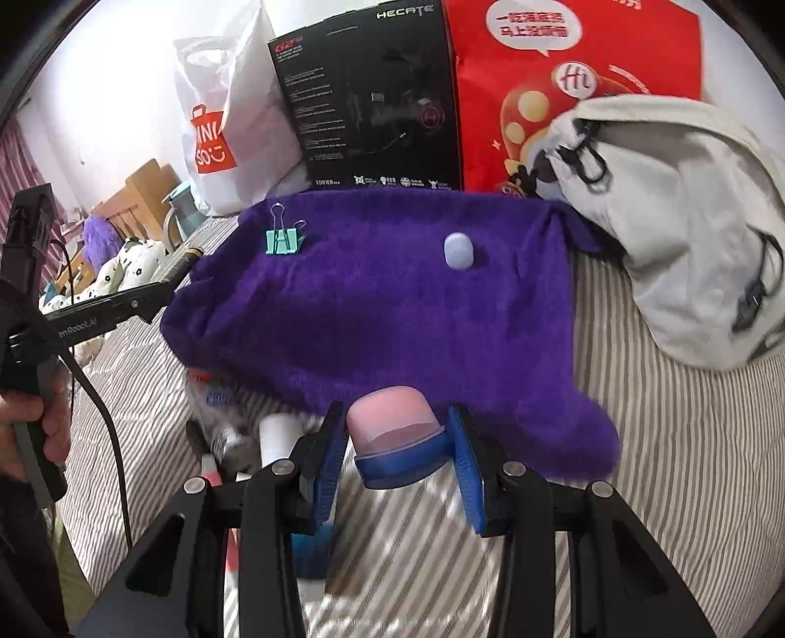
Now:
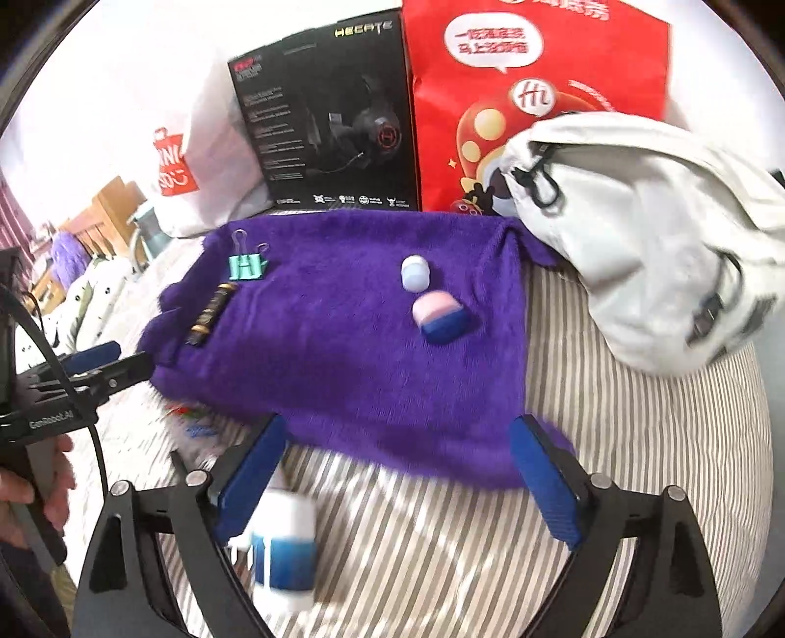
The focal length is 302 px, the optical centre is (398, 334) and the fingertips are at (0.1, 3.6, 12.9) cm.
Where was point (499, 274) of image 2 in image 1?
[544, 255]
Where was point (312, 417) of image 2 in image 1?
[344, 387]
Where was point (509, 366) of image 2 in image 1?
[555, 343]
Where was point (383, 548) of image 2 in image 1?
[409, 536]
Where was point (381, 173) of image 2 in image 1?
[423, 156]
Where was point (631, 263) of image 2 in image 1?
[677, 245]
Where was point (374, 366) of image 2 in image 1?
[413, 339]
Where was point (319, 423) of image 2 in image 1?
[350, 391]
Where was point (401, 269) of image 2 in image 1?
[444, 246]
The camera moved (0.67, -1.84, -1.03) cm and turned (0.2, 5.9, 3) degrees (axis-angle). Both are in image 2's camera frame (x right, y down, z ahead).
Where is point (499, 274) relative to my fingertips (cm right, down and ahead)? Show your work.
Match in image 1: (544, 255)
Lens distortion: too large to triangulate
Estimated depth ≈ 23.6 cm
Right of the camera ≈ 8.3 cm
Down from the camera ≈ -4.9 cm
Offset = (right, down, depth) - fingertips = (8.3, -4.9, 23.6) - (0.1, 3.6, 12.9) = (8.2, -8.5, 10.7) cm
Would the fingertips close on that exact spot? no
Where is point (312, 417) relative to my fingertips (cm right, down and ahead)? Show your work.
Match in image 1: (344, 387)
Lens distortion: too large to triangulate
Estimated depth ≈ 16.4 cm
Right of the camera ≈ -5.0 cm
Down from the camera ≈ 4.8 cm
Offset = (right, down, depth) - fingertips = (-5.0, 4.8, 16.4) - (0.1, 3.6, 12.9) = (-5.1, 1.2, 3.5) cm
Would the fingertips close on that exact spot? no
